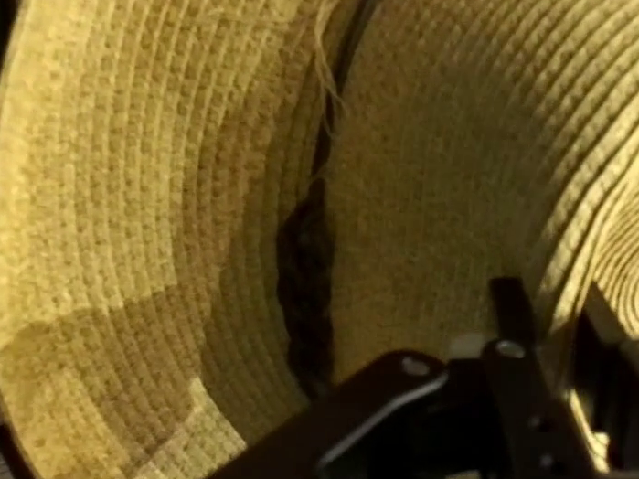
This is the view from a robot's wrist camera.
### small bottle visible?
no

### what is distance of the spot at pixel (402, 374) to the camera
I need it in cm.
roughly 11.6cm

